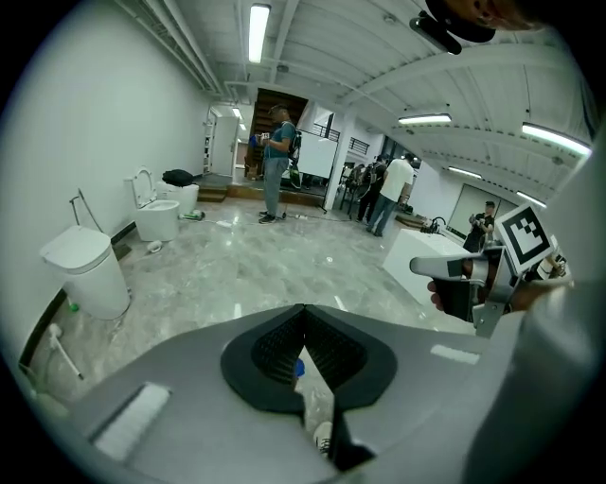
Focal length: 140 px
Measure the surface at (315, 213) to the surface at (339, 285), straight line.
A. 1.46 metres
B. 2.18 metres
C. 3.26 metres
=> B.
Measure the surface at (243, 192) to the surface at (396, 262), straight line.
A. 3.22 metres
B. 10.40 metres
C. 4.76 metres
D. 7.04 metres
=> A.
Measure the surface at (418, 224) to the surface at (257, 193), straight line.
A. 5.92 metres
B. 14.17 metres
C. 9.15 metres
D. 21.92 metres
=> A.
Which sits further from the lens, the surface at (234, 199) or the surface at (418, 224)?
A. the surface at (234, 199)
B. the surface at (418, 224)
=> B.
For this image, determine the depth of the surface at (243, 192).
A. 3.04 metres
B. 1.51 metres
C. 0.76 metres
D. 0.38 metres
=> A.
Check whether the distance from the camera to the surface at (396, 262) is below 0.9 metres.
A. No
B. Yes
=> A.
